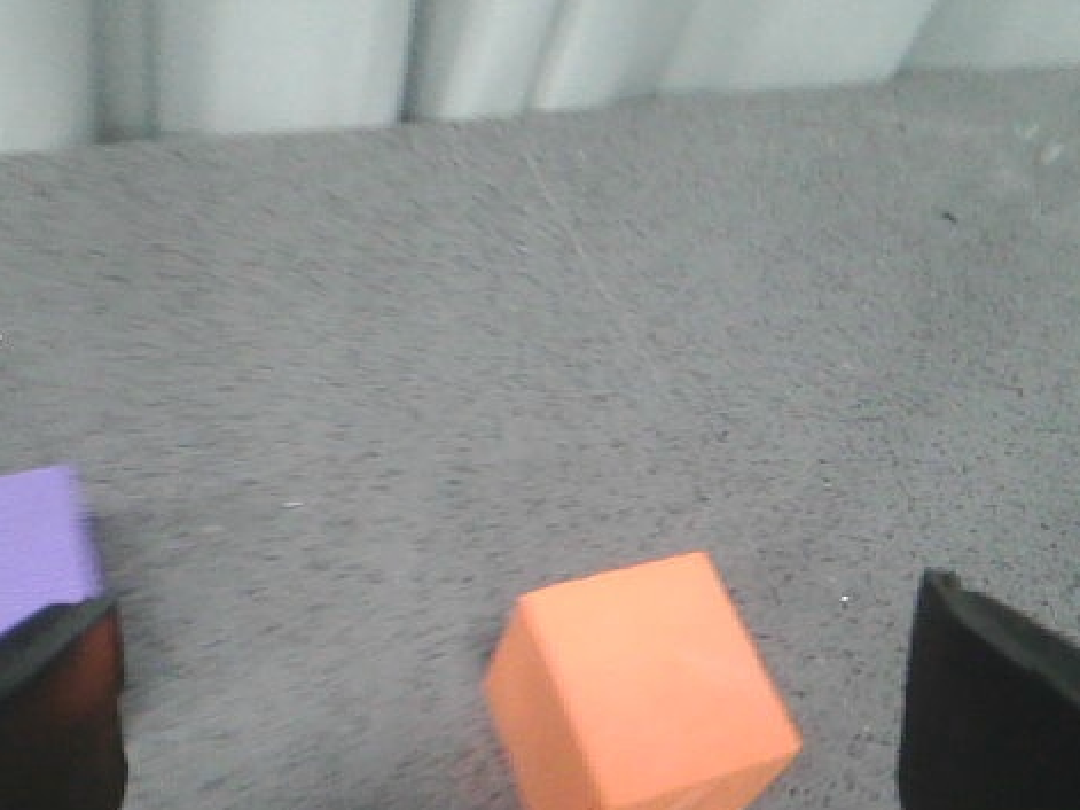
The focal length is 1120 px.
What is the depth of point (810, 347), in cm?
48.6
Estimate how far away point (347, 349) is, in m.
0.433
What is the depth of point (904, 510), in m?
0.436
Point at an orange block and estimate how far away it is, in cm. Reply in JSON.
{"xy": [643, 723], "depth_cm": 28.9}
